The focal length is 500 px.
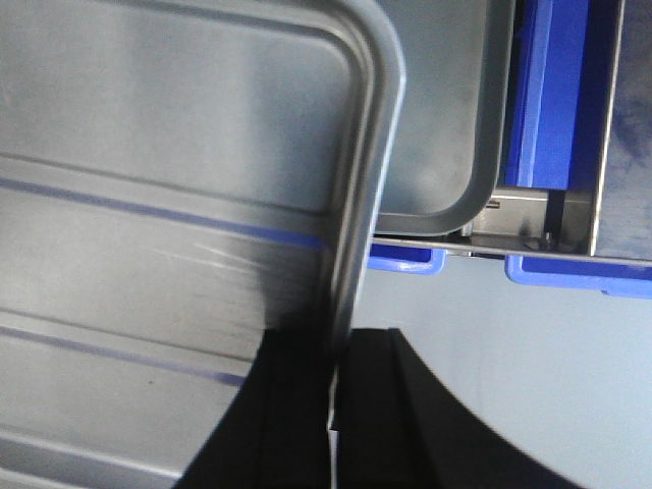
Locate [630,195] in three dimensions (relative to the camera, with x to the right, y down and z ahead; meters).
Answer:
(0.156, -0.016, 0.261)

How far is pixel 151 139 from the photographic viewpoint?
133 mm

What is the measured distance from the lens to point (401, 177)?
0.29 meters

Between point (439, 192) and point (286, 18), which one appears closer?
point (286, 18)

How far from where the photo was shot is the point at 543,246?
296 millimetres

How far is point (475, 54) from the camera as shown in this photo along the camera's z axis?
0.28 m

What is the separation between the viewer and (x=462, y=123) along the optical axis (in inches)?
11.25

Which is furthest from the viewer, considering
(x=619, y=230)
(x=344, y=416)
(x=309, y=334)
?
(x=619, y=230)

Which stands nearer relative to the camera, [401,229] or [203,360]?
[203,360]

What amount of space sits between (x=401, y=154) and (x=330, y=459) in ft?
0.75

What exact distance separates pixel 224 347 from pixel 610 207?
0.716 feet

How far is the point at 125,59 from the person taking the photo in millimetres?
131

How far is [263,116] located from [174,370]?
0.253ft

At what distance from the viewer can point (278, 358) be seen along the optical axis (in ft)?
0.33

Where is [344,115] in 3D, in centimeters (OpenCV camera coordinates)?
(0.5, -2.7, 12.4)

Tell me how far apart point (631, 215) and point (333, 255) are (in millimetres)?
210

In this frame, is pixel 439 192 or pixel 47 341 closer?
pixel 47 341

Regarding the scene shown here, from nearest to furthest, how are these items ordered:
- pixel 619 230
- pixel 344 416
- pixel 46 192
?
pixel 344 416, pixel 46 192, pixel 619 230

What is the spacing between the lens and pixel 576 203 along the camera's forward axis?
0.924 ft

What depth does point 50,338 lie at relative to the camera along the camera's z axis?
14.9cm

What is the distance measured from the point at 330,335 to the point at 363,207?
0.03m

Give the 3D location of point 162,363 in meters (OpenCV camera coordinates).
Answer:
(-0.047, 0.040, 0.146)

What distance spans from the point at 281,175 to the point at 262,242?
0.02m
